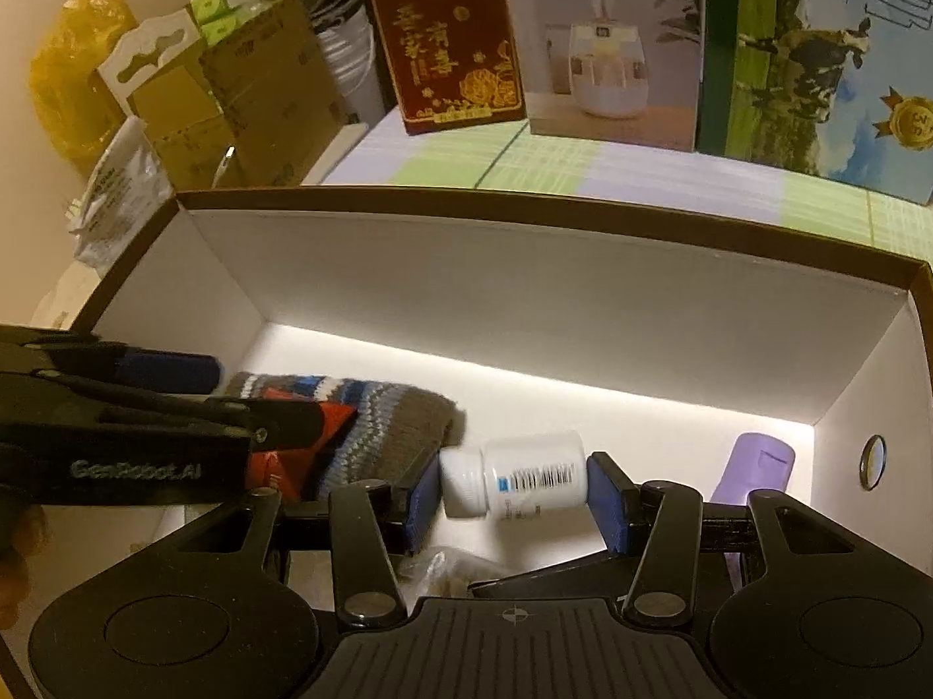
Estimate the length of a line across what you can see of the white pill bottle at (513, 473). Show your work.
True span: about 2.3 cm
Opposite edges: (509, 438), (519, 517)
Span in the image = sqrt((519 - 509)^2 + (517 - 438)^2) = 80 px
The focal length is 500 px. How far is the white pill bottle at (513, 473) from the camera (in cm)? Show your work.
Depth = focal length * true span / span in the image = 500 * 2.3 / 80 = 14.4 cm
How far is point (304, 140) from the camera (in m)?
0.949
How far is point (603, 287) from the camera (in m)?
0.175
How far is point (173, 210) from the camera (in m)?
0.211
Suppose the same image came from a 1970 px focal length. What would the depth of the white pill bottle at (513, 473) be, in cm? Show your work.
Depth = focal length * true span / span in the image = 1970 * 2.3 / 80 = 56.6 cm
